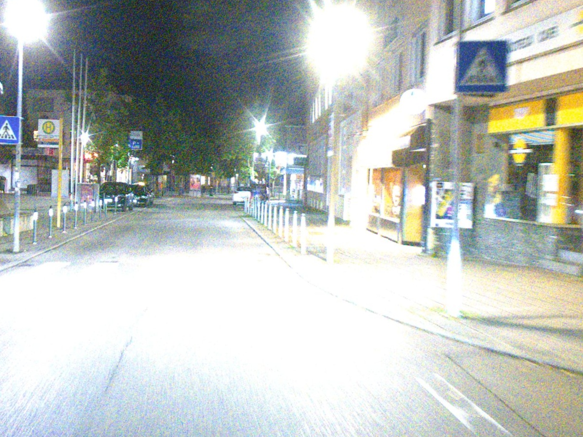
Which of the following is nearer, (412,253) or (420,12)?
(412,253)

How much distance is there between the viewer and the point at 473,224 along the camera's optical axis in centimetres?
1857

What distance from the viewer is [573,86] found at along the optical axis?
1456 cm

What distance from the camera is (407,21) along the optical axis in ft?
73.0

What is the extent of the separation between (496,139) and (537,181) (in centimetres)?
144

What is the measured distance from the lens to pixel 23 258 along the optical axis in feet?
52.9

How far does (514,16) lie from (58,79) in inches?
2741

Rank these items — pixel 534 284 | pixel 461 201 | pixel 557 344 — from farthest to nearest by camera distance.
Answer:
1. pixel 461 201
2. pixel 534 284
3. pixel 557 344

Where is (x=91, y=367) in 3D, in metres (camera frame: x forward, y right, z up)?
(6.70, -1.74, -1.23)

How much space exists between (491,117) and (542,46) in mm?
4723

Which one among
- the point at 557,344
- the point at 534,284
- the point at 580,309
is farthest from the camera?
the point at 534,284

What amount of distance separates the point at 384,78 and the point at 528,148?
9.21m

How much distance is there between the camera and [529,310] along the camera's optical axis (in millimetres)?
10022

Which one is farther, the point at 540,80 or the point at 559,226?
the point at 559,226

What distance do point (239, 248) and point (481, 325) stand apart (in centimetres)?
1159

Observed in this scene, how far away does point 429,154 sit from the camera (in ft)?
61.5

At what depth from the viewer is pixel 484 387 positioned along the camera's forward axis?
635 cm

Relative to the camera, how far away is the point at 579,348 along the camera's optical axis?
7743 millimetres

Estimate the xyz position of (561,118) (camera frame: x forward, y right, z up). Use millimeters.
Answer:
(15036, 5077, 1798)

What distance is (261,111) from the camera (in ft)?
255

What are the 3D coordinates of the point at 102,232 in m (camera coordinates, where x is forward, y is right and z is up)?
(25.46, -6.26, -0.44)

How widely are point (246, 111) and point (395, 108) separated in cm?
5476

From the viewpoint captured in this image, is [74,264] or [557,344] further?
[74,264]
